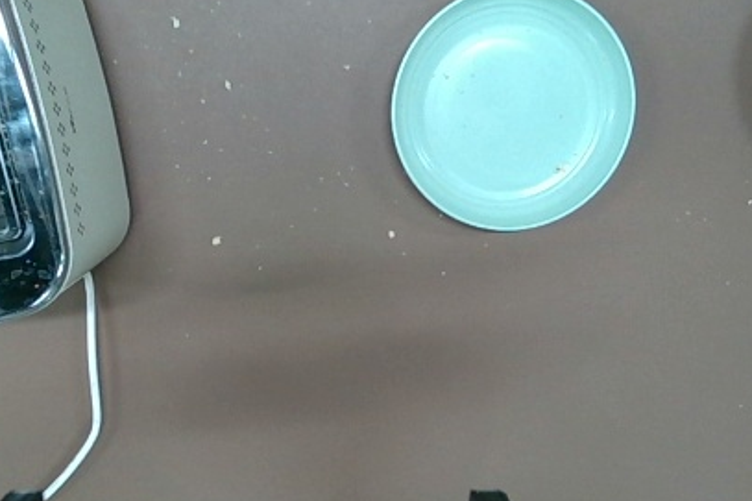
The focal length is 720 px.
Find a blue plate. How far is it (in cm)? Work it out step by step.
Pixel: (514, 89)
Edge pixels: (424, 195), (602, 17)
Apparent span = sqrt((602 - 424)**2 + (195 - 17)**2) = 252 px
True span ~ 19.8 cm
Depth = focal length * true span / apparent span = 720 * 19.8 / 252 = 56.6 cm
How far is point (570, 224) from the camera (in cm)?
61.9
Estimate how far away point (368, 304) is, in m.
0.634
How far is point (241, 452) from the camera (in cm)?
66.3
